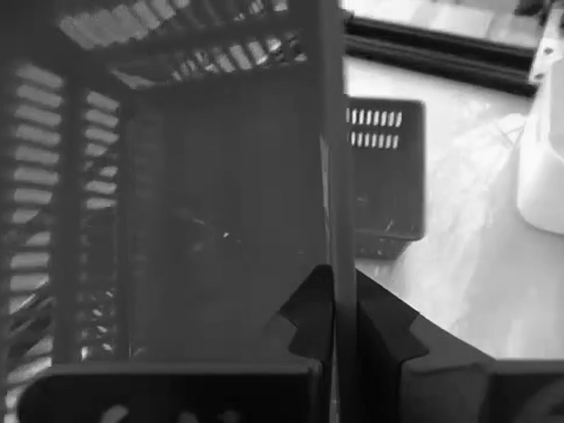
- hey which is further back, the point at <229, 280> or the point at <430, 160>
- The point at <430, 160>
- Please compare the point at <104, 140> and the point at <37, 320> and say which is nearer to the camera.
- The point at <37, 320>
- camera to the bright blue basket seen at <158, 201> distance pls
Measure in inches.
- 6.8 inches
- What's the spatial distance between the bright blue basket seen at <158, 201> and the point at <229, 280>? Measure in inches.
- 1.9 inches
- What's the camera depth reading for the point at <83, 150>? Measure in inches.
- 6.7 inches
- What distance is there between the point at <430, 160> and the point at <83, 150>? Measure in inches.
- 12.3 inches
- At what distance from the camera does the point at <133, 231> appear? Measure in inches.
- 6.8 inches
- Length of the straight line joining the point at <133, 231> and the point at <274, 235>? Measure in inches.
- 2.6 inches
